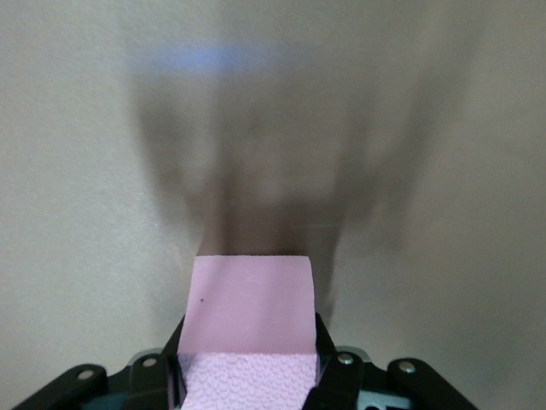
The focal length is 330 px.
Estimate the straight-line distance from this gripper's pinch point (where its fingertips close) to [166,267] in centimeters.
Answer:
5.3

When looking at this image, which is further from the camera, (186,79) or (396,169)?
(396,169)

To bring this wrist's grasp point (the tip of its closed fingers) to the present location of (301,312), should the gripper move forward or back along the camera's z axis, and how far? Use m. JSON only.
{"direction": "back", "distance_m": 0.026}

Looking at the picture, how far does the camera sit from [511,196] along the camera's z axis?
177 millimetres

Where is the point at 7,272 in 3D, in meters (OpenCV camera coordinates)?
(-0.129, 0.032, 0.157)

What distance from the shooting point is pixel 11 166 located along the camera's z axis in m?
0.136

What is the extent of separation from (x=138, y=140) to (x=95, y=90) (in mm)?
24

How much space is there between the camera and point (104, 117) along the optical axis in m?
0.133

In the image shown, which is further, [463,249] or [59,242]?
[463,249]

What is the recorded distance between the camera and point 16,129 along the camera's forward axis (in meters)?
0.130

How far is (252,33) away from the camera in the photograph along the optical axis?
0.416 ft

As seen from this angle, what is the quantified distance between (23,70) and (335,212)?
0.143 metres

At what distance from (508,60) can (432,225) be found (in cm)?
8.5

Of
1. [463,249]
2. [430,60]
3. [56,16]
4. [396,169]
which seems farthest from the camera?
[463,249]

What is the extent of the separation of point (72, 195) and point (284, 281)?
10.2 cm

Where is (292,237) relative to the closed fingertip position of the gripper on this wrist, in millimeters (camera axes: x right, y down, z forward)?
(20, -44, 6)

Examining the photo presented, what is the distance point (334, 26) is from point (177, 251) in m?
0.124

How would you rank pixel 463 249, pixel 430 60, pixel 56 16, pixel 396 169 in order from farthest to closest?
1. pixel 463 249
2. pixel 396 169
3. pixel 430 60
4. pixel 56 16

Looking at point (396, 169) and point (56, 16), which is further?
point (396, 169)

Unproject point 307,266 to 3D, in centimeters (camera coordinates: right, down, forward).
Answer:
(1.6, 2.9, 16.0)

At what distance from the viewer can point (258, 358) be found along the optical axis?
0.121m

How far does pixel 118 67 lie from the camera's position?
125 millimetres

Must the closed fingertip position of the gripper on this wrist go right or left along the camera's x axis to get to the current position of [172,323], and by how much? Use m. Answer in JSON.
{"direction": "left", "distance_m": 0.047}

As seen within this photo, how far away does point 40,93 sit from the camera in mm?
126

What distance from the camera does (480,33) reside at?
13.7 cm

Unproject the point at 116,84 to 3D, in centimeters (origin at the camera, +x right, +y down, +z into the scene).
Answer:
(-6.2, -4.8, 12.8)

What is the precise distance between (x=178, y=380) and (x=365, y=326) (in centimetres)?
12.8
